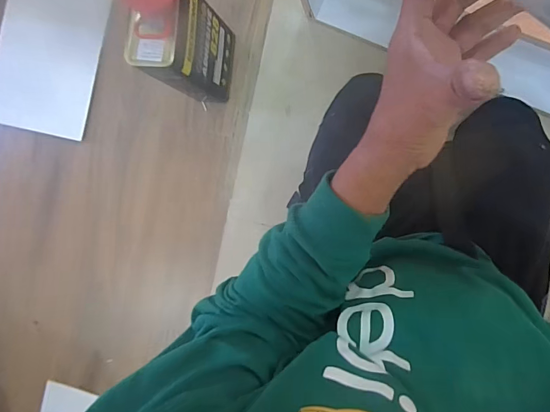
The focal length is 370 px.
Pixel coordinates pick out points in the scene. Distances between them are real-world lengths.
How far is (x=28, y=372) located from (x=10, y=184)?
0.450 metres

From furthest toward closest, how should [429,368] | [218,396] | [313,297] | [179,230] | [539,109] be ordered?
[179,230] → [539,109] → [313,297] → [429,368] → [218,396]

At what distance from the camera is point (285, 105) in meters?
0.806

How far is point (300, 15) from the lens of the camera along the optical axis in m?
0.777

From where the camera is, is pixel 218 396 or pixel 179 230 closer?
pixel 218 396

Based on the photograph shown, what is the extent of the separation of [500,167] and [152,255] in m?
0.747

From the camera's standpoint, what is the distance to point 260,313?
0.331 metres

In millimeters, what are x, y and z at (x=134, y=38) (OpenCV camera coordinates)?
(-224, -275, 619)

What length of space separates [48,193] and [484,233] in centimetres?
96.5

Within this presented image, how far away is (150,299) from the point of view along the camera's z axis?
2.958 ft

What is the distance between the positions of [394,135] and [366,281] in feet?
0.585

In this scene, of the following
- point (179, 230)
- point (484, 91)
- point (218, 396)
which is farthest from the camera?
point (179, 230)

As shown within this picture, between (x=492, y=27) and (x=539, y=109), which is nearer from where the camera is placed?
(x=492, y=27)

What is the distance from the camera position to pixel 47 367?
3.254 ft

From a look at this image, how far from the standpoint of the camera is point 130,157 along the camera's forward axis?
0.911m

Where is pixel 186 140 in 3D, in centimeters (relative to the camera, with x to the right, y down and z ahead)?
(-19.8, -15.4, 87.8)

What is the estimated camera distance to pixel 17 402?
3.276 ft

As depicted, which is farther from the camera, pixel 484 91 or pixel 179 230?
pixel 179 230

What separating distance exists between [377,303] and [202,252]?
23.14 inches

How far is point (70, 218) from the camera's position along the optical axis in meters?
0.960

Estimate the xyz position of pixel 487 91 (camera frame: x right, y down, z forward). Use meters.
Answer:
(0.097, -0.052, 0.155)

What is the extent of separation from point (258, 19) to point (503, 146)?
590mm

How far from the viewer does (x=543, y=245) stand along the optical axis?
45.5cm
